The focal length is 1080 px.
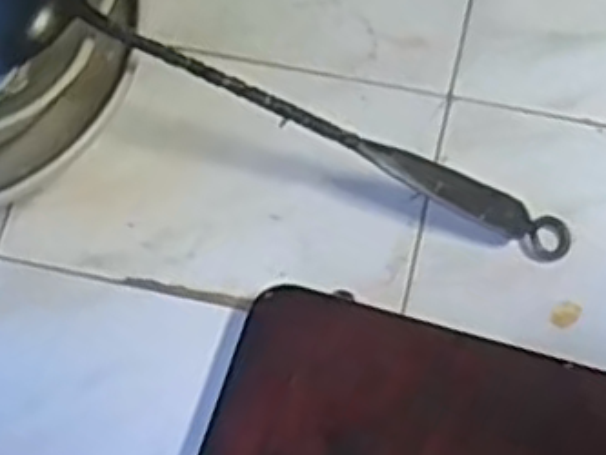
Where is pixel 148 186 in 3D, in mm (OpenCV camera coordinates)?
(-86, -23, 600)

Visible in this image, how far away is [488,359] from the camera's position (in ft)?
1.722

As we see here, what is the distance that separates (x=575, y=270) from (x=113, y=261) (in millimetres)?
246

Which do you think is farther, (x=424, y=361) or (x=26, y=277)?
(x=26, y=277)

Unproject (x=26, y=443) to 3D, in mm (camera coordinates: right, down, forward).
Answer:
(-142, 111, 549)

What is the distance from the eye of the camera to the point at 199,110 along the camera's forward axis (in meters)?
0.614

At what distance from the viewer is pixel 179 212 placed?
0.591m

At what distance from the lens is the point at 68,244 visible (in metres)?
0.587

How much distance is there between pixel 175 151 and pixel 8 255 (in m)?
0.108

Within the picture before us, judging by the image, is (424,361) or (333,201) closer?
(424,361)

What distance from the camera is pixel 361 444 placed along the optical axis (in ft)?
1.669

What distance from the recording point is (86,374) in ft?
1.842

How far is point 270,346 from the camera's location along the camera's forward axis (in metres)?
0.530

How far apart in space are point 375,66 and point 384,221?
3.91 inches

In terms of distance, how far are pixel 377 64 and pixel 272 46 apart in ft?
0.204

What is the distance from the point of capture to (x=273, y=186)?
1.946 feet

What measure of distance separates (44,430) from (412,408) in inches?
7.49

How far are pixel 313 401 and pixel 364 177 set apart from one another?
0.446 ft

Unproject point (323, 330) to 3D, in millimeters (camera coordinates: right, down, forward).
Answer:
(10, 51, 533)

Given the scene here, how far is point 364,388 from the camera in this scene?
1.706 feet
